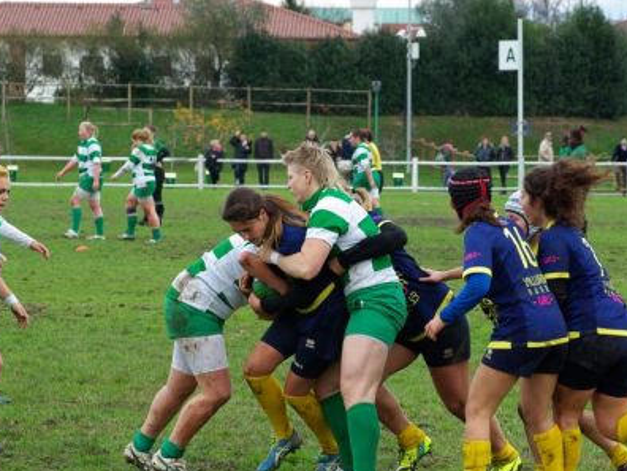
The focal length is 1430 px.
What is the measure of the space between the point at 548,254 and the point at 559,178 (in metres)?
0.40

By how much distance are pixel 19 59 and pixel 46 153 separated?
7894mm

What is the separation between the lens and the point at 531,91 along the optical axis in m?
66.4

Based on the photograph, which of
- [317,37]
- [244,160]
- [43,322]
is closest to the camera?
[43,322]

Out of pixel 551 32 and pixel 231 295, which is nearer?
pixel 231 295

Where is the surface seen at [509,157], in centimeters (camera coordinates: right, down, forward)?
(594, -236, 4320)

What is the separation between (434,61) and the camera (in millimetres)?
65750

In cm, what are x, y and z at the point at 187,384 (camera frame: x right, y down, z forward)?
(-72, 85, 815)

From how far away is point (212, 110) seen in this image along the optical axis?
61.2 m

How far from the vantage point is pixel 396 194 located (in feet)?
126

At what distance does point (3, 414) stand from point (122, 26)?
56493 millimetres

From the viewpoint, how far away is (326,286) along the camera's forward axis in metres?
7.76

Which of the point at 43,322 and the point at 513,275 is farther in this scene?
the point at 43,322

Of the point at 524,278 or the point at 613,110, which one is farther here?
the point at 613,110

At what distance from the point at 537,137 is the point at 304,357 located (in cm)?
5709

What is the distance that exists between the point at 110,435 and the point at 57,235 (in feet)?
48.0

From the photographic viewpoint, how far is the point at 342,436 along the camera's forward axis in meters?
8.06

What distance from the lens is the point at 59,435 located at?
368 inches

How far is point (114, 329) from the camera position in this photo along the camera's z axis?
1395cm

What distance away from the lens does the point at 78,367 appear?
38.9ft

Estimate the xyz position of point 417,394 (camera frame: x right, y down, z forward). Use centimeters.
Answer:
(79, 120, 1076)

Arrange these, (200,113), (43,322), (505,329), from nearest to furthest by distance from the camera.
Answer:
(505,329) → (43,322) → (200,113)

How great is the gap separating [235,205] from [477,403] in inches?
64.9
